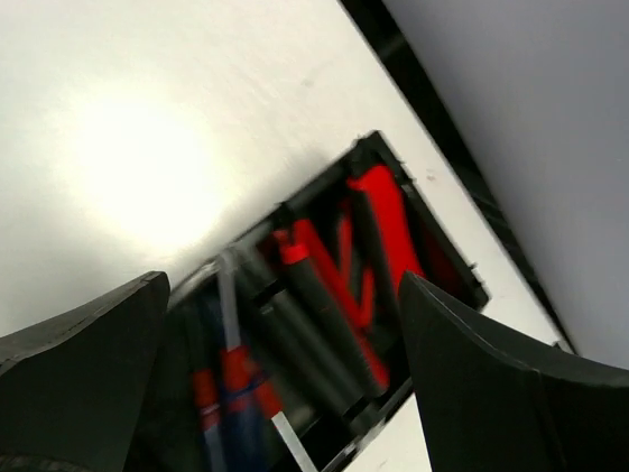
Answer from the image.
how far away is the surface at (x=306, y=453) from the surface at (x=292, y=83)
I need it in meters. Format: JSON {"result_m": 0.267}
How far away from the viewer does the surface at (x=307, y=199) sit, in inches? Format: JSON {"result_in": 10.1}
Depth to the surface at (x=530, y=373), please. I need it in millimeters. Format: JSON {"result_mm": 70}
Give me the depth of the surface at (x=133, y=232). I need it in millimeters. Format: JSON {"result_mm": 292}
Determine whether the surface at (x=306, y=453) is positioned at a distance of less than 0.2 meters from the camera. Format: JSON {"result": false}
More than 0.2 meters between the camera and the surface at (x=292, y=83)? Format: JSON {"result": true}
